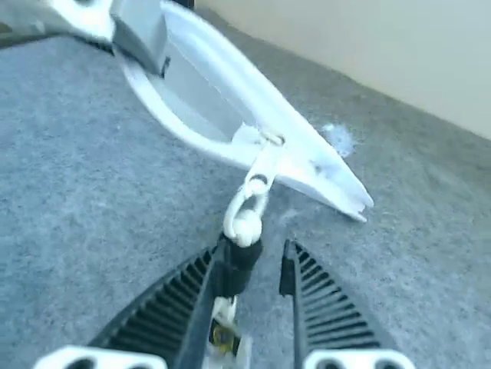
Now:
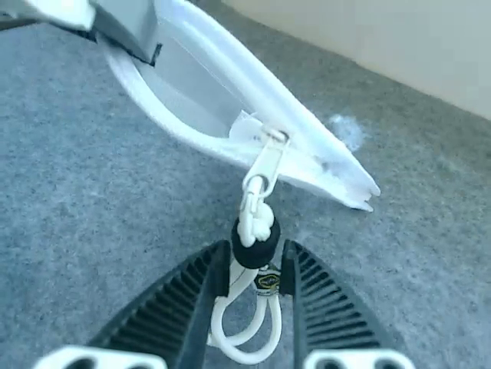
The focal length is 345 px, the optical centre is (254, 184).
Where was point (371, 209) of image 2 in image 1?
[365, 219]
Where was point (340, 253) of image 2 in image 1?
[336, 262]
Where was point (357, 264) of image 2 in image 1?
[353, 273]
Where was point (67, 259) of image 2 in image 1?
[77, 267]
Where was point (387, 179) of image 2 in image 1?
[381, 191]
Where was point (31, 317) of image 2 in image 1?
[42, 321]
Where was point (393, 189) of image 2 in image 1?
[387, 200]
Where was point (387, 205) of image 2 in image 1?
[380, 216]
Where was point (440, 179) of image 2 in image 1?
[432, 191]
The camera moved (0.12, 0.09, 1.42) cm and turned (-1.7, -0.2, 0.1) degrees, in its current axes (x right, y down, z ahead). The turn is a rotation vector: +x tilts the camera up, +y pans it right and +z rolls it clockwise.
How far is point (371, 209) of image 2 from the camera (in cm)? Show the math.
In image 1: (365, 219)
Lens distortion: small
With the camera's turn undone = (365, 219) rotated by (1.7, 0.2, -0.1) degrees = (366, 209)
Disparity in x = 366 - 371 = -5 px, too small to triangulate
Estimated depth ≈ 29.8 cm
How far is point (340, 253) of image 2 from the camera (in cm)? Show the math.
In image 1: (336, 262)
Lens distortion: small
With the camera's turn undone = (336, 262) rotated by (1.7, 0.2, -0.1) degrees = (337, 251)
Disparity in x = 337 - 340 = -3 px, too small to triangulate
Estimated depth ≈ 25.8 cm
